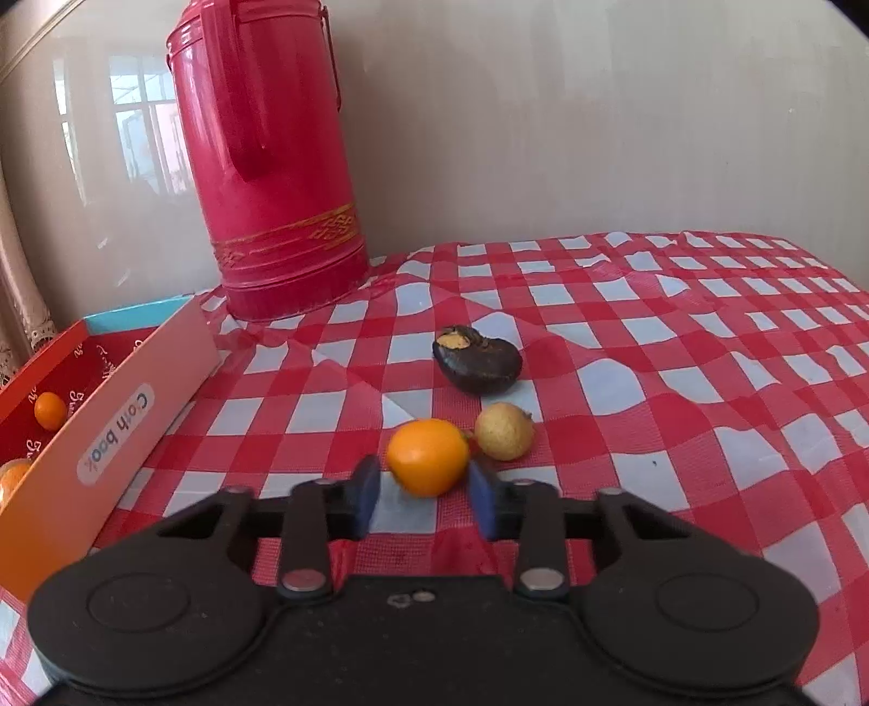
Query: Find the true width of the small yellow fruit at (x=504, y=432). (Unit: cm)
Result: 2.6 centimeters
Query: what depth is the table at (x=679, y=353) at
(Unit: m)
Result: 0.218 meters
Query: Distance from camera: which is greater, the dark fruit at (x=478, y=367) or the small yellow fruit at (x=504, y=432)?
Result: the dark fruit
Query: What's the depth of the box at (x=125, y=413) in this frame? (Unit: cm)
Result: 18.7 centimeters
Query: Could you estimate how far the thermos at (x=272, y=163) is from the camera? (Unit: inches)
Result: 10.6 inches
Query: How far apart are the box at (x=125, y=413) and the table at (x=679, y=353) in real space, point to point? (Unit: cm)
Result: 33.7 centimeters
